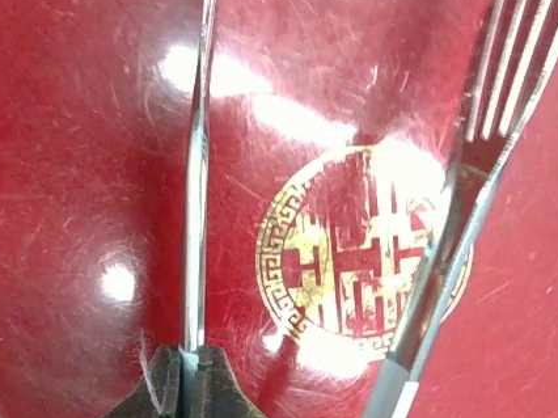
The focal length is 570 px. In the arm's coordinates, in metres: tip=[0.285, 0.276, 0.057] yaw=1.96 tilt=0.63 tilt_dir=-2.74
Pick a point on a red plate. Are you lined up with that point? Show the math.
Red plate: at (32, 168)
Where the gripper would land if lowered straight down: (195, 317)
Error right in the picture ≈ -0.049 m
Error up in the picture ≈ 0.048 m
Picture right, in the arm's axes = (cos(yaw), sin(yaw)) = (cos(1.96), sin(1.96)) = (-0.379, 0.925)
Picture up, in the arm's axes = (-sin(yaw), cos(yaw)) = (-0.925, -0.379)
Move = error right · picture right + error up · picture up = -0.049 · (-0.379, 0.925) + 0.048 · (-0.925, -0.379) = (-0.026, -0.064) m
Goal = tip + move = (0.285, 0.276) + (-0.026, -0.064) = (0.259, 0.212) m
Length of the move = √((-0.026)² + (-0.064)²) = 0.069 m
Lined up (within 0.02 m)? 0.069 ≥ 0.02, so no
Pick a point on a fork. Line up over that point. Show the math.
Fork: at (451, 220)
Where the gripper would land if lowered straight down: (195, 317)
Error right in the picture ≈ 0.082 m
Error up in the picture ≈ 0.031 m
Picture right, in the arm's axes = (cos(yaw), sin(yaw)) = (cos(1.96), sin(1.96)) = (-0.379, 0.925)
Picture up, in the arm's axes = (-sin(yaw), cos(yaw)) = (-0.925, -0.379)
Move = error right · picture right + error up · picture up = 0.082 · (-0.379, 0.925) + 0.031 · (-0.925, -0.379) = (-0.060, 0.064) m
Goal = tip + move = (0.285, 0.276) + (-0.060, 0.064) = (0.225, 0.340) m
Length of the move = √((-0.060)² + 0.064²) = 0.088 m
Lined up already (within 0.02 m)? 0.088 ≥ 0.02, so no
